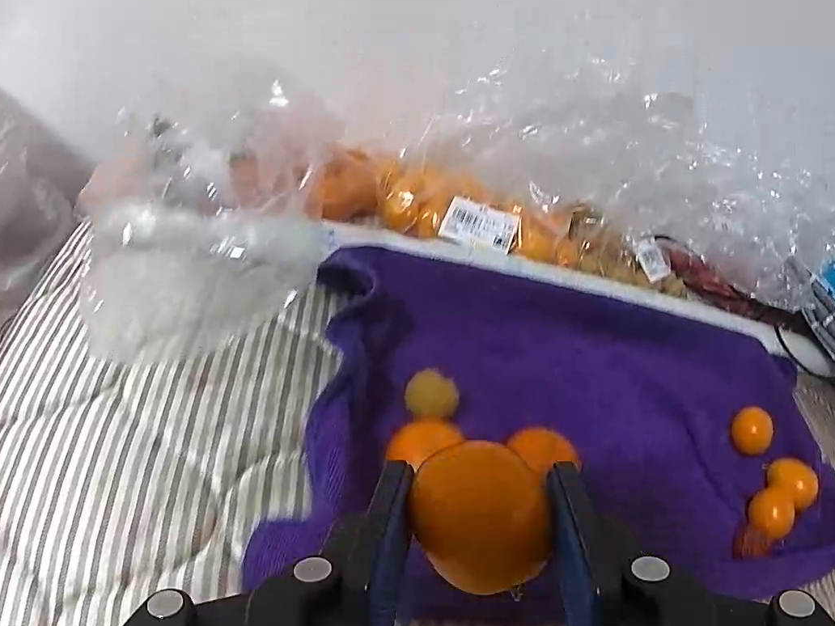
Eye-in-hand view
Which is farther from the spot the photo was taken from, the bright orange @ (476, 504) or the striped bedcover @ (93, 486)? The striped bedcover.
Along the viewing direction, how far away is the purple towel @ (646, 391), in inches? Roughly 13.1 in.
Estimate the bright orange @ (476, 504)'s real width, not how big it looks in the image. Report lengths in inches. Roughly 1.2 in.
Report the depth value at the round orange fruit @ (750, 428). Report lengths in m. Roughly 0.308 m.
